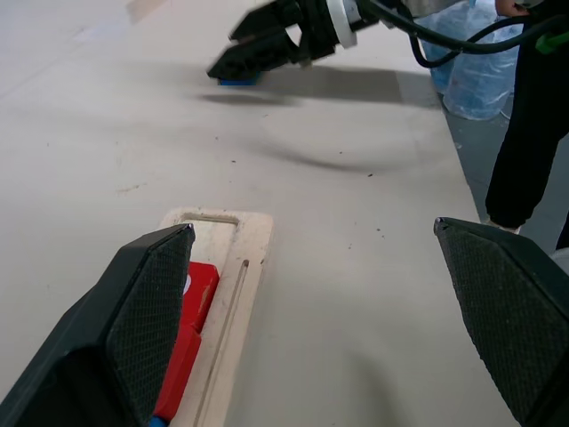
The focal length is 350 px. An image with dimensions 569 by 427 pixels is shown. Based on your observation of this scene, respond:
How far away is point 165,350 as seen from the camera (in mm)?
78

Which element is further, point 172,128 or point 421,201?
point 172,128

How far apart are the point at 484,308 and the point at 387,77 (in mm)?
280

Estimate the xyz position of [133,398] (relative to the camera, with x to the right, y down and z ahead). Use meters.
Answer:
(-0.027, 0.034, 0.063)

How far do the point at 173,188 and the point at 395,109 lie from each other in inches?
6.90

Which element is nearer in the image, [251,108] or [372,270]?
[372,270]

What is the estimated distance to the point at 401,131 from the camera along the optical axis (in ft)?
0.815

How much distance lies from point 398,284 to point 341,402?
58 mm

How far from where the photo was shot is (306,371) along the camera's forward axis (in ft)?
0.431

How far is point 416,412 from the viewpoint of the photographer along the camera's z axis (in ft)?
0.389

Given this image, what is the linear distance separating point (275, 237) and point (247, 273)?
28 millimetres

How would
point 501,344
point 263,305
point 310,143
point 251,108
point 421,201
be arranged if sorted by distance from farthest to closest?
point 251,108 → point 310,143 → point 421,201 → point 263,305 → point 501,344

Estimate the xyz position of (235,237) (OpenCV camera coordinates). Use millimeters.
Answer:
(-25, 11, 176)

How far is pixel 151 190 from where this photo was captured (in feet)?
0.693

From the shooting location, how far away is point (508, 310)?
0.224 feet

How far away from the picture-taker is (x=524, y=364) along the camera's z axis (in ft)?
0.210

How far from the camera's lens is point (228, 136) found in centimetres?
25.0

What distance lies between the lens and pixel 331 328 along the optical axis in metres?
0.143

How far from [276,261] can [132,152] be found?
14.0cm

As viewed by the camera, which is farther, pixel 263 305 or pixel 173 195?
pixel 173 195

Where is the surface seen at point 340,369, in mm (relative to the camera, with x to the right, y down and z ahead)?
(21, 58, 131)

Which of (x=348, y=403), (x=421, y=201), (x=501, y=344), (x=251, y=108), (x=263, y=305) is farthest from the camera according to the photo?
(x=251, y=108)
